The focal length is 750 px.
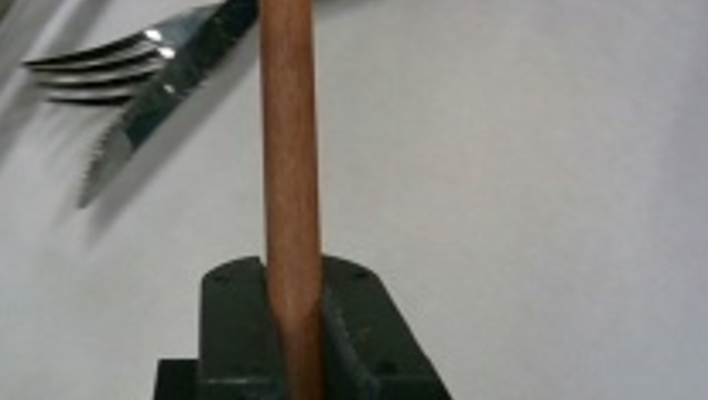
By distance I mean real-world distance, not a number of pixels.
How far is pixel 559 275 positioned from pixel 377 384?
13.8cm

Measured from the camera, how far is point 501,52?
23.4 centimetres

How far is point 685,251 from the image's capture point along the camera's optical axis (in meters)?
0.217

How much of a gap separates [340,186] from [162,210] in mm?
48

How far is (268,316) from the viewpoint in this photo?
0.091 meters

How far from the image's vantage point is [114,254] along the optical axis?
0.180 metres

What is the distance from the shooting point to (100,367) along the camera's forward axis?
167 millimetres

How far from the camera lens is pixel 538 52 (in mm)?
237

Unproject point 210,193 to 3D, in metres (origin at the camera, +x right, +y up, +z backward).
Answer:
(-0.038, 0.002, -0.194)

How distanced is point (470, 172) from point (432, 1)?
2.29 inches

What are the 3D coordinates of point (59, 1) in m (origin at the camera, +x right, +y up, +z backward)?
(-0.085, 0.058, -0.209)

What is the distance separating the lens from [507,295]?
199mm

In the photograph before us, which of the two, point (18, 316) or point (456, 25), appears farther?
point (456, 25)

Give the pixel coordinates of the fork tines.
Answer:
(104, 49)

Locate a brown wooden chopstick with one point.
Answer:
(285, 114)

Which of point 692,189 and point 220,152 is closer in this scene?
point 220,152

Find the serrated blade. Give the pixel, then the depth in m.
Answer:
(138, 138), 0.185 m

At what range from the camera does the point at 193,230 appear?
0.188m

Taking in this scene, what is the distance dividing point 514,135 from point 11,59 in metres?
0.142

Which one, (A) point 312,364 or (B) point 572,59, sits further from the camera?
(B) point 572,59
